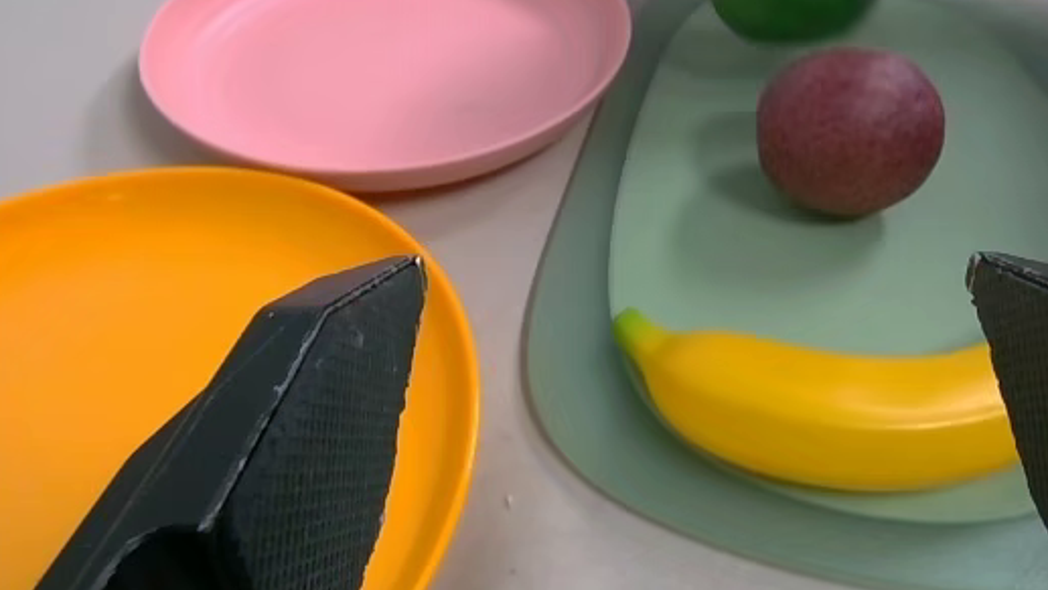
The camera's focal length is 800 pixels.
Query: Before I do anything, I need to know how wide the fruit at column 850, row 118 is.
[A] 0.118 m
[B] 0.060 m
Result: [B] 0.060 m
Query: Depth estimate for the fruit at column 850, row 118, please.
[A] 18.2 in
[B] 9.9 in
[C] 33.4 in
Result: [B] 9.9 in
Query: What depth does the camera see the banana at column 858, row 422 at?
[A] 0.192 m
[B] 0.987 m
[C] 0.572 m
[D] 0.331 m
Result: [A] 0.192 m
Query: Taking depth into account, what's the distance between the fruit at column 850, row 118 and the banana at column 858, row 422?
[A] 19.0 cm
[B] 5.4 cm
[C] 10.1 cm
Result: [C] 10.1 cm
